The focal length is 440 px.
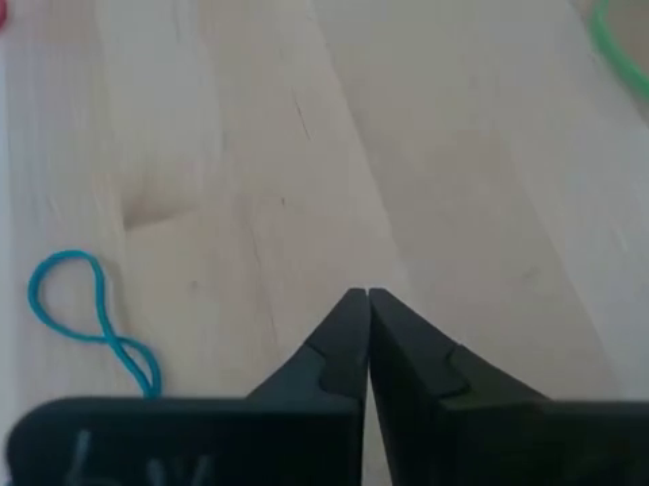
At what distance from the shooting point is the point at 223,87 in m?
0.18

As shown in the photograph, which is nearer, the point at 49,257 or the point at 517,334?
the point at 517,334

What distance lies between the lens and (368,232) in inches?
5.92

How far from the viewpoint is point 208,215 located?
0.16 meters

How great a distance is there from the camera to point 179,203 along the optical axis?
165 millimetres

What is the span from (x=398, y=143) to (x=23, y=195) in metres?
0.15

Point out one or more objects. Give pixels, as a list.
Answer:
- blue rubber band (91,321)

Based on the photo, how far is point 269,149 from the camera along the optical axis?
16.6 centimetres

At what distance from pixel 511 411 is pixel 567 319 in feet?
0.35

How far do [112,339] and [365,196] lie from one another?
9.9cm

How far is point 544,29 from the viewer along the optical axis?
0.16m

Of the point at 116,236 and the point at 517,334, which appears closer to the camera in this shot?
the point at 517,334

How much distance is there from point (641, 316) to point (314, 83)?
13.6 cm

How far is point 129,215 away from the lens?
0.17m

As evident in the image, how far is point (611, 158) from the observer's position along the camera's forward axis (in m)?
0.14

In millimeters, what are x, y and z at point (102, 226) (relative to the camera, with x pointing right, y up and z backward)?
(-84, 6, -167)

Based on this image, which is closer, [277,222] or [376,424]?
[376,424]

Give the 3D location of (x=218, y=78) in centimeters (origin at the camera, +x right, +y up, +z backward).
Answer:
(-4.3, 6.7, -18.0)
